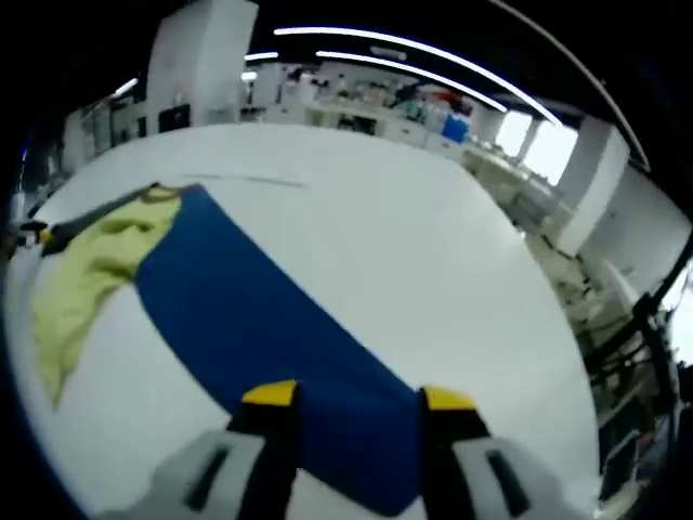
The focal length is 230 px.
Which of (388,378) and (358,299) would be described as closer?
(388,378)

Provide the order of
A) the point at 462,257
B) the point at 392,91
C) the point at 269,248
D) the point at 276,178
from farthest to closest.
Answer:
the point at 392,91
the point at 276,178
the point at 462,257
the point at 269,248

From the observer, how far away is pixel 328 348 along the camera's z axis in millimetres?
163

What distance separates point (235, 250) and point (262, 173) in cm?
22.1

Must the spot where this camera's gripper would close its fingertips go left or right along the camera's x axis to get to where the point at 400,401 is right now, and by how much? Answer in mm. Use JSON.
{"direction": "right", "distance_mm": 21}

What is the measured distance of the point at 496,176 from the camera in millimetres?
2037

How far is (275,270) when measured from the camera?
0.206m

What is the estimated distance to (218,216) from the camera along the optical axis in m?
0.249

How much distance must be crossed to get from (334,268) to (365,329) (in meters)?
0.073

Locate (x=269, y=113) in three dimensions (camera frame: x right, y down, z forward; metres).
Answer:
(-0.845, -1.679, 1.688)

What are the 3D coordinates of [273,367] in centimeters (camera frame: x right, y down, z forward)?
(-5.6, 6.0, 14.4)

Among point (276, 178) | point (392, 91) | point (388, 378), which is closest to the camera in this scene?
point (388, 378)

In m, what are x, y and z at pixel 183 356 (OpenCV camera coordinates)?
(-0.128, 0.056, 0.129)

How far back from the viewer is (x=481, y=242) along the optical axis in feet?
1.075

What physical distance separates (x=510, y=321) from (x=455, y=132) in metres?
2.398

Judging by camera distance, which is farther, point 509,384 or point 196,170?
point 196,170

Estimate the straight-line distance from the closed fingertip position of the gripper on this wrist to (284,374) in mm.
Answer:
61

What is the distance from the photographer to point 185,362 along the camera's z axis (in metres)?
0.127

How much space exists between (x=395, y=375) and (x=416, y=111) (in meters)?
6.072

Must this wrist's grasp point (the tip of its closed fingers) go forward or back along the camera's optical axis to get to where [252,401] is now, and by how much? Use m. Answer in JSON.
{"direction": "back", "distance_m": 0.042}

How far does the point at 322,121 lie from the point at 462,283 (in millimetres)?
2988

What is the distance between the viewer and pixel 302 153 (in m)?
0.467

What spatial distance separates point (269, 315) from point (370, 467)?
0.440 feet

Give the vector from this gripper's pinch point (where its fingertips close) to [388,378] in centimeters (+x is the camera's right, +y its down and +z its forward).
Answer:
(1.3, 1.5, 2.6)

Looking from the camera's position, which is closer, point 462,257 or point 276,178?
point 462,257

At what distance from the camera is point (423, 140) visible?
70.40 inches

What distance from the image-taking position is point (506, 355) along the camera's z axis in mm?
182
